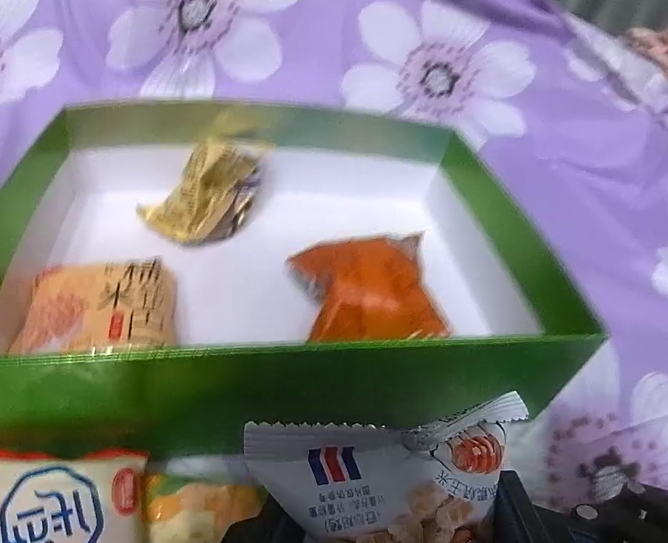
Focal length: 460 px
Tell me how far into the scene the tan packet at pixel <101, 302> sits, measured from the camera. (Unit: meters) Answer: 0.182 m
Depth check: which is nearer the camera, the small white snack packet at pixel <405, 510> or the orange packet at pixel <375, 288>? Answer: the small white snack packet
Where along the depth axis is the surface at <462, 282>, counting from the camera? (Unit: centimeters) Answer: 28.6 cm
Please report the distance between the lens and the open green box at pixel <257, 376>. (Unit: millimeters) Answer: 138 mm
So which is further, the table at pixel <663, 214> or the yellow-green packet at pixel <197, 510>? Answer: the table
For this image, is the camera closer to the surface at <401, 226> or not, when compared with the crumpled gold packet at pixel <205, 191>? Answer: no
